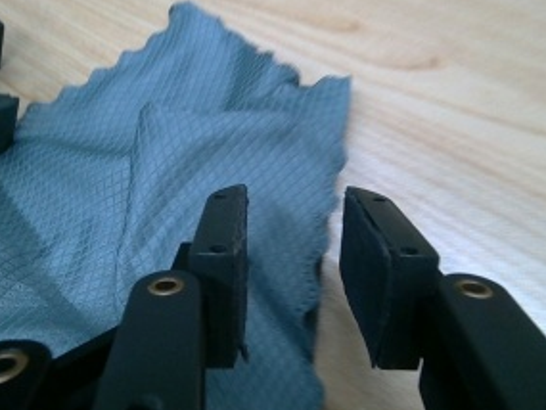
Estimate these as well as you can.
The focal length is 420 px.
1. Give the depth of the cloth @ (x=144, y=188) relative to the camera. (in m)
0.11
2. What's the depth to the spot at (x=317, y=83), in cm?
14
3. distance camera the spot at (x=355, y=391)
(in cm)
11
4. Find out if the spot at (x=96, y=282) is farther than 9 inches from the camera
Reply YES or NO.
NO
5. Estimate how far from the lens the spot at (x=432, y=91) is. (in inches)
6
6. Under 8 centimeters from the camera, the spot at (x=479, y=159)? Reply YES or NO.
NO
